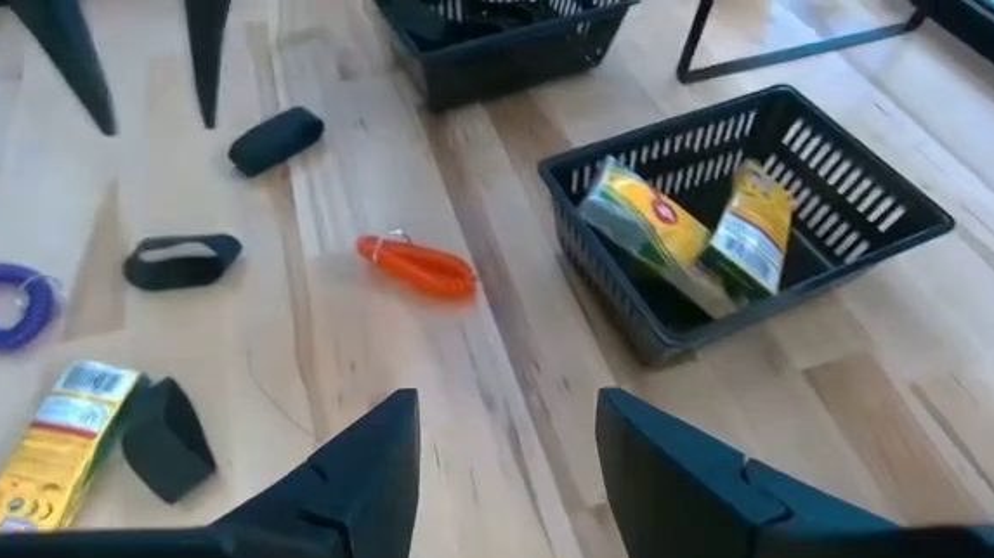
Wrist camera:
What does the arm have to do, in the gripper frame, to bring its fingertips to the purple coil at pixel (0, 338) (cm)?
left 24 cm, down 5 cm and forward 15 cm
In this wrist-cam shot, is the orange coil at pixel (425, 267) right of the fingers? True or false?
false
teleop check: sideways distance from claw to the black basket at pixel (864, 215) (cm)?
right 19 cm
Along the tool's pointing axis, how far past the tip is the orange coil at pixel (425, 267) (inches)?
7 in
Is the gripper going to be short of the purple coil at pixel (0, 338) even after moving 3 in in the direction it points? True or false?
true
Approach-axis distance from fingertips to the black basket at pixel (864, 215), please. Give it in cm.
18 cm
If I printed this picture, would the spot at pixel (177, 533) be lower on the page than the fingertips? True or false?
true
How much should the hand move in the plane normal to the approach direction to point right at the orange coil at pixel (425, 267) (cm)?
left 3 cm and down 3 cm
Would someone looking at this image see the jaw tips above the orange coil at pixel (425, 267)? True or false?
false
